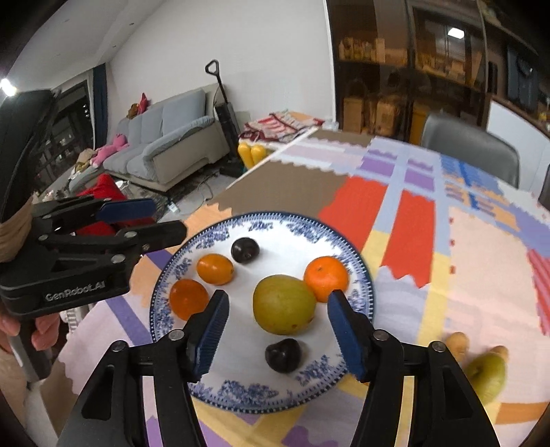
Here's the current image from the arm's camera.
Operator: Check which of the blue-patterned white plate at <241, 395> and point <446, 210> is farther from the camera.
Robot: Point <446, 210> is further.
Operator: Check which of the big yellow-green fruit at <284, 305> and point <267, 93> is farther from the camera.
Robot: Point <267, 93> is further.
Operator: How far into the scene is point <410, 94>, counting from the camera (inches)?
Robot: Looks like 29.3 in.
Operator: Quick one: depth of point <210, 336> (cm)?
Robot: It's 8.2 cm away.
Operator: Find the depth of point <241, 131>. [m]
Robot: Point <241, 131> sits about 1.816 m away.
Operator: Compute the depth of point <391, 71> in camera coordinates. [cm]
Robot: Point <391, 71> sits about 73.9 cm away.
